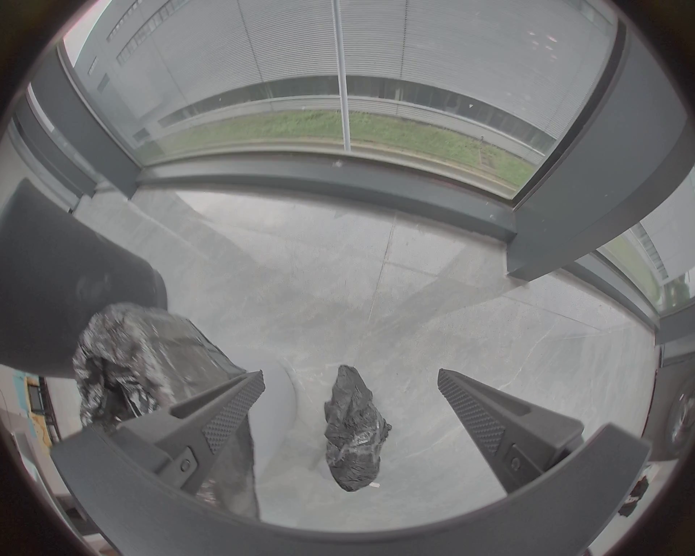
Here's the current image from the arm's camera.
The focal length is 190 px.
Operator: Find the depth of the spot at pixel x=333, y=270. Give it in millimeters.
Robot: 332 mm.
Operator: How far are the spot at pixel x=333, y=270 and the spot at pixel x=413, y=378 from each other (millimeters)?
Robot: 230 mm.
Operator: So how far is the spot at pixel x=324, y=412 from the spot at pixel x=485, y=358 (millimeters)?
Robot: 294 mm.
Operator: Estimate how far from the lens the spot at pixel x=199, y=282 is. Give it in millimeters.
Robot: 347 mm.
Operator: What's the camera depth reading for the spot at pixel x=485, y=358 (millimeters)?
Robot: 271 mm.
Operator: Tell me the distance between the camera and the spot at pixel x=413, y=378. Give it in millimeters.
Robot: 277 mm.
